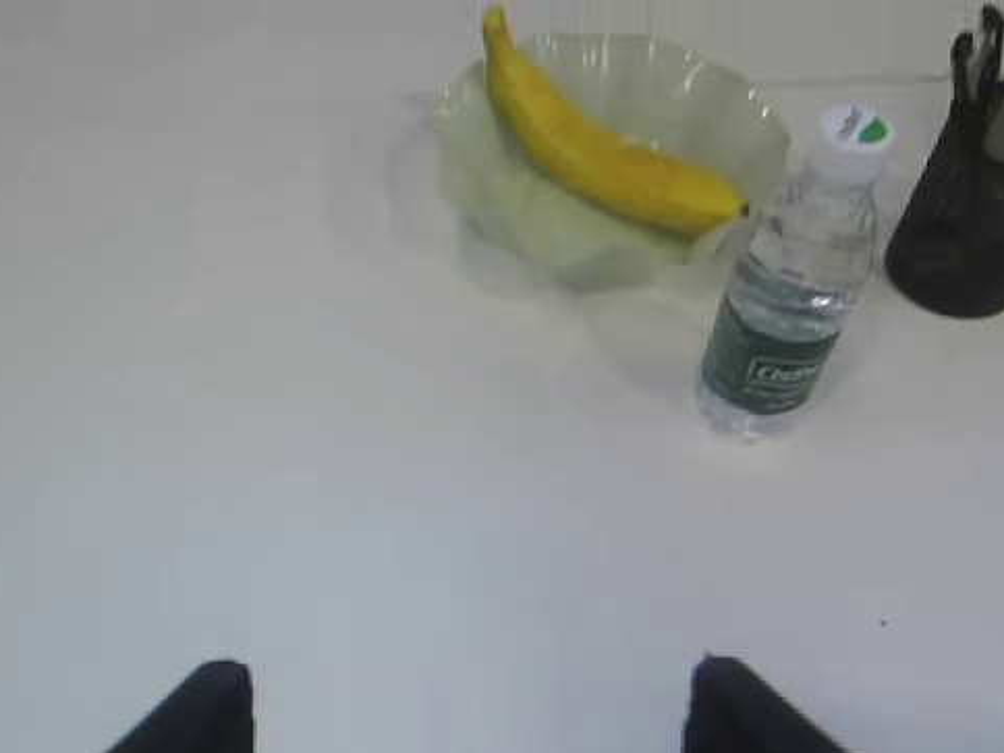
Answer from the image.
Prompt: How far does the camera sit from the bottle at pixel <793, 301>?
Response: 47.1cm

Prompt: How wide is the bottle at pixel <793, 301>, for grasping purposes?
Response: 5.7cm

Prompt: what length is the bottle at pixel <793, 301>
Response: 15.5cm

